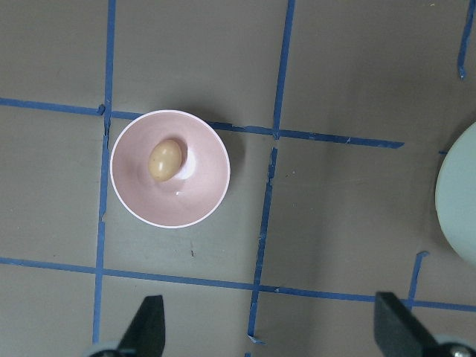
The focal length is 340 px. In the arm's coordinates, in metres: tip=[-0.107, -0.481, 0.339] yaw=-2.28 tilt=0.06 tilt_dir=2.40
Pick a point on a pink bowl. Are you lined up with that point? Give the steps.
Pink bowl: at (179, 202)
Where the gripper would land: (249, 180)
Error right in the image ~ -0.100 m
Error up in the image ~ -0.028 m
Image right, in the arm's axes = (cos(yaw), sin(yaw)) = (cos(-2.28), sin(-2.28)) = (-0.651, -0.759)
Image up, in the arm's axes = (-sin(yaw), cos(yaw)) = (0.759, -0.651)
Move = error right * image right + error up * image up = -0.100 * (-0.651, -0.759) + (-0.028) * (0.759, -0.651) = (0.044, 0.094) m
Target = tip + move = (-0.107, -0.481) + (0.044, 0.094) = (-0.063, -0.387) m
Length of the move = sqrt(0.044**2 + 0.094**2) = 0.104 m
Lined up (within 0.02 m)? 0.104 >= 0.02, so no
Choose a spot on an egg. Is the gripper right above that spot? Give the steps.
Egg: at (166, 155)
Where the gripper would land: (249, 180)
Error right in the image ~ -0.113 m
Error up in the image ~ 0.040 m
Image right, in the arm's axes = (cos(yaw), sin(yaw)) = (cos(-2.28), sin(-2.28)) = (-0.651, -0.759)
Image up, in the arm's axes = (-sin(yaw), cos(yaw)) = (0.759, -0.651)
Move = error right * image right + error up * image up = -0.113 * (-0.651, -0.759) + 0.040 * (0.759, -0.651) = (0.104, 0.060) m
Target = tip + move = (-0.107, -0.481) + (0.104, 0.060) = (-0.003, -0.421) m
Length of the move = sqrt(0.104**2 + 0.060**2) = 0.120 m
Lined up (within 0.02 m)? 0.120 >= 0.02, so no
